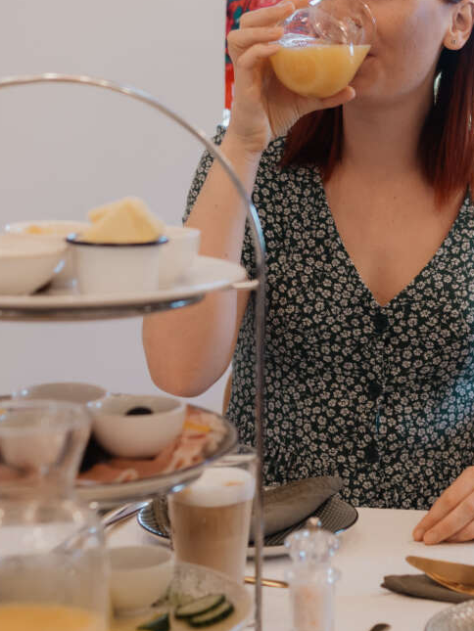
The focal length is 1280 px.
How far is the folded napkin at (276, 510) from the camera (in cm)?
140.5
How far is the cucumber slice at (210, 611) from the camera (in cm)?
101.0
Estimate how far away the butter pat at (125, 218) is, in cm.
89.8
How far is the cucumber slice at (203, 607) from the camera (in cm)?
101.9
